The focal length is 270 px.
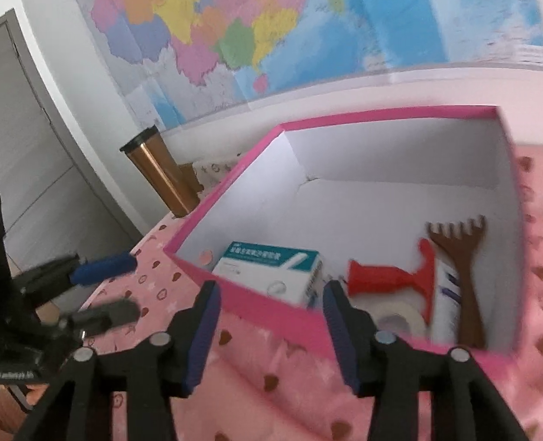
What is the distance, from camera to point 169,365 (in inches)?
2.67

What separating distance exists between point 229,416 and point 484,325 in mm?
221

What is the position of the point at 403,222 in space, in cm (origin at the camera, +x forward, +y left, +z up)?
(27.2, -14.7, -0.3)

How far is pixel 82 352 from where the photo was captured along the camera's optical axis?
61 millimetres

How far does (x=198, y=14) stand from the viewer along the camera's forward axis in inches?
12.95

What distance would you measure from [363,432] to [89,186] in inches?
60.79

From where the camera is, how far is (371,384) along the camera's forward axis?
0.06 meters

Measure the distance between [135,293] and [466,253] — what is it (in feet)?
1.53

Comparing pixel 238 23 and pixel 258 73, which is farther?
pixel 258 73

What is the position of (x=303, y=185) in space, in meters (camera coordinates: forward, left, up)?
(0.414, -0.050, 0.055)

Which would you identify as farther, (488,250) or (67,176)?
(67,176)

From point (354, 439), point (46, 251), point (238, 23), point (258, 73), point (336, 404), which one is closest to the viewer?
point (354, 439)

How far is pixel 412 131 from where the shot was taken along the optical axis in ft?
0.84

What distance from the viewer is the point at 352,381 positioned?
0.220ft

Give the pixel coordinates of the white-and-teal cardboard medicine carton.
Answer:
(270,271)

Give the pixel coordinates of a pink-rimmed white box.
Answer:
(515, 252)

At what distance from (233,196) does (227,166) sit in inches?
9.02

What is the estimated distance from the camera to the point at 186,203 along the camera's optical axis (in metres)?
0.54

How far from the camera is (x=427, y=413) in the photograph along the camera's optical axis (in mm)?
130
